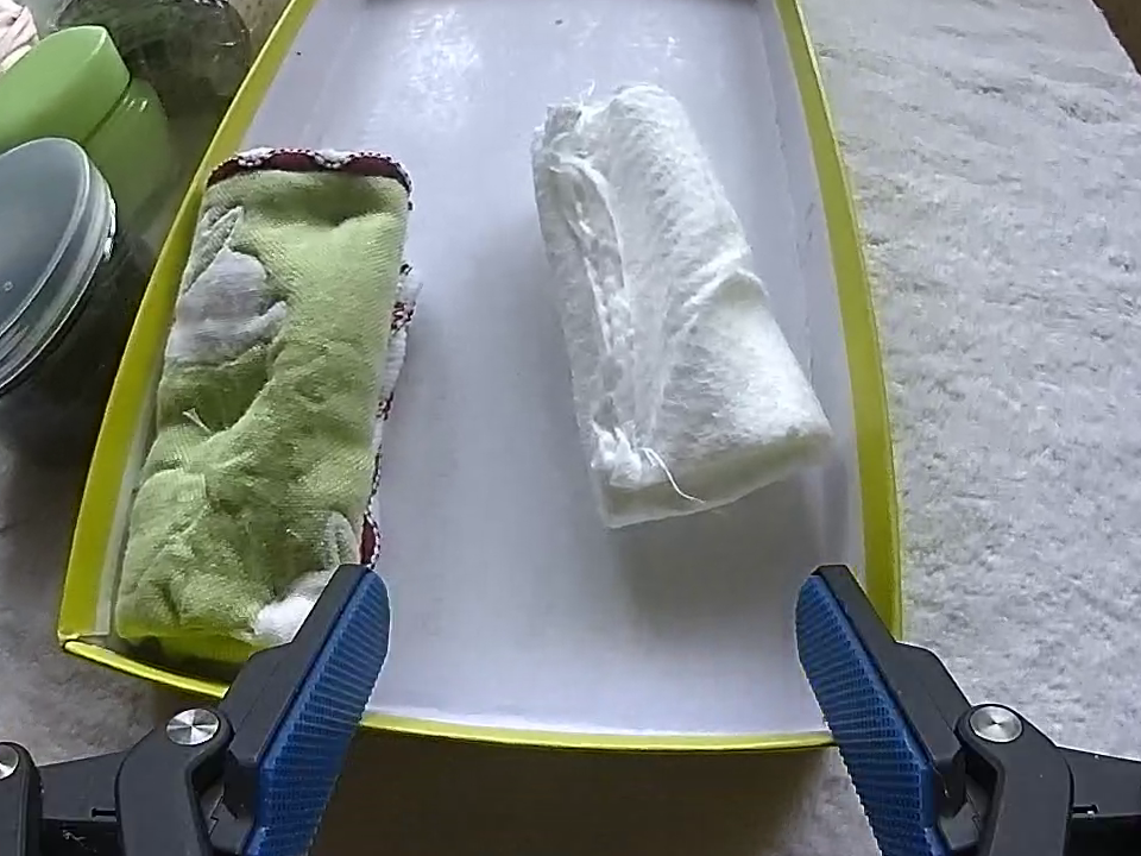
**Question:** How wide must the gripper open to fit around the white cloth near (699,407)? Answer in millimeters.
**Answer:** Close to 41 millimeters.

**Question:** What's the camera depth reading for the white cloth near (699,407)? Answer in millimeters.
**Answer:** That's 135 millimeters.

